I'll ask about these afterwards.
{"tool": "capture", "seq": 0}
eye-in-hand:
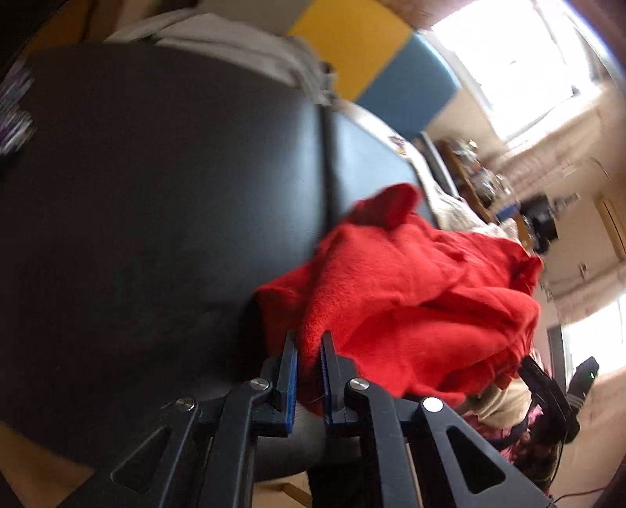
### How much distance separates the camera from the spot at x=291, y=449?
14.5 cm

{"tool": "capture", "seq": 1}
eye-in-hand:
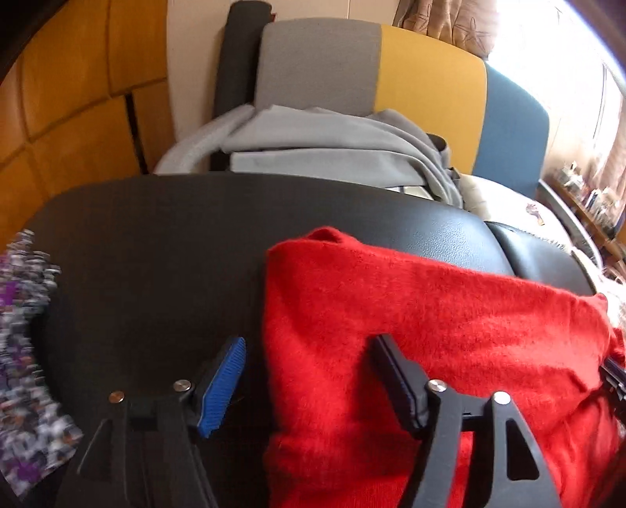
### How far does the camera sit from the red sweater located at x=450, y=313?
11.4 cm

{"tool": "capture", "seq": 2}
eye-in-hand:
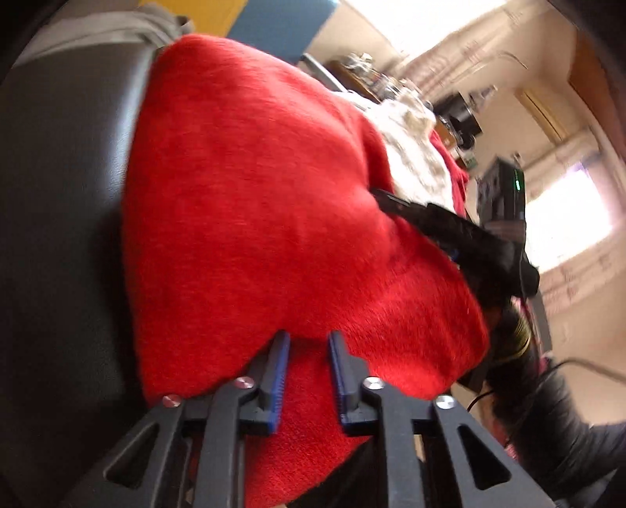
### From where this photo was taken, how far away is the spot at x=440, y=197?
28.3 cm

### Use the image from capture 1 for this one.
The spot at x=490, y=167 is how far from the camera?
60.3 cm

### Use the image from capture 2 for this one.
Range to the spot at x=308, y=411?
9.6 cm

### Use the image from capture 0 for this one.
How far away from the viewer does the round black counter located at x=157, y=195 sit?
15.9 cm

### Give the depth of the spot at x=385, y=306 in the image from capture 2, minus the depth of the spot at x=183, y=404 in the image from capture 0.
8.1 cm

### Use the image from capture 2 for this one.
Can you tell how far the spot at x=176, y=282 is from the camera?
7.8 cm

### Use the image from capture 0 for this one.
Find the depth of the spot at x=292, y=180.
25.2 cm

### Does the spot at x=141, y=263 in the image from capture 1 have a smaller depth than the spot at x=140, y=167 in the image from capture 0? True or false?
False

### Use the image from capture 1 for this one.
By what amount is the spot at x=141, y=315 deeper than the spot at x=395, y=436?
7.0 cm

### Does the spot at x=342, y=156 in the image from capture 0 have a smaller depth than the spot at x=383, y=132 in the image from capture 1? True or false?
True

